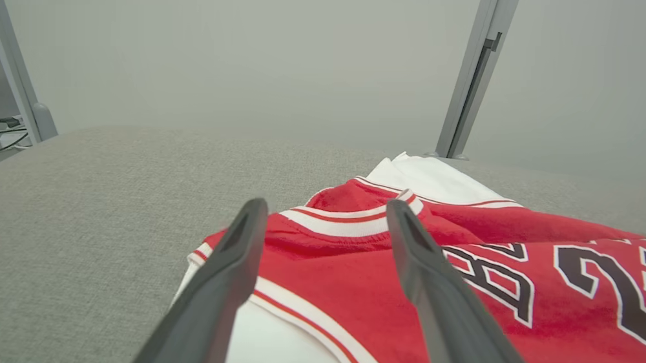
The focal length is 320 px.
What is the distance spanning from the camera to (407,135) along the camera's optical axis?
72.3 cm

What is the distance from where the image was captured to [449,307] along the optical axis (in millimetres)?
66

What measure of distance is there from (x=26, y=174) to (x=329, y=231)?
33.1 cm

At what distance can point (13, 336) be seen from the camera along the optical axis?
180mm

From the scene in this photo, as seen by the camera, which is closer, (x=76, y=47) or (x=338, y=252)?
(x=338, y=252)

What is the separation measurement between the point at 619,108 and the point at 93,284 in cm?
91.7

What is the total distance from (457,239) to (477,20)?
537 millimetres

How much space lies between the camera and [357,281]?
19.5 centimetres

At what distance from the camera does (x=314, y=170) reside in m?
0.36

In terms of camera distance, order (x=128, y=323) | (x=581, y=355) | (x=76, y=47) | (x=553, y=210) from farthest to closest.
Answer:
(x=76, y=47)
(x=553, y=210)
(x=128, y=323)
(x=581, y=355)

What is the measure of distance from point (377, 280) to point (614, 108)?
764 millimetres

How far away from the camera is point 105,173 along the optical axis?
1.093 ft

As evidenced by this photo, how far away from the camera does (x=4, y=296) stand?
0.20 m

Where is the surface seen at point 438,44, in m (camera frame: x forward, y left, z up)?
(0.618, -0.231, 0.272)

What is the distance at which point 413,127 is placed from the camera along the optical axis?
0.71 m

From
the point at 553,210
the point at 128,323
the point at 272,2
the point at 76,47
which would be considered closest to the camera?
the point at 128,323

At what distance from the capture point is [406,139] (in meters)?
0.73

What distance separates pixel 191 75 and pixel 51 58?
34.4 cm

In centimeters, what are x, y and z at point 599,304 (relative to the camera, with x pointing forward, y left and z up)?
(17.5, -16.5, -7.4)

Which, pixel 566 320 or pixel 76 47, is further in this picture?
pixel 76 47

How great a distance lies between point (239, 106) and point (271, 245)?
0.57m

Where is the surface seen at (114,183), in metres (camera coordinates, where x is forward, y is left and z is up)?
(0.315, 0.205, -0.002)
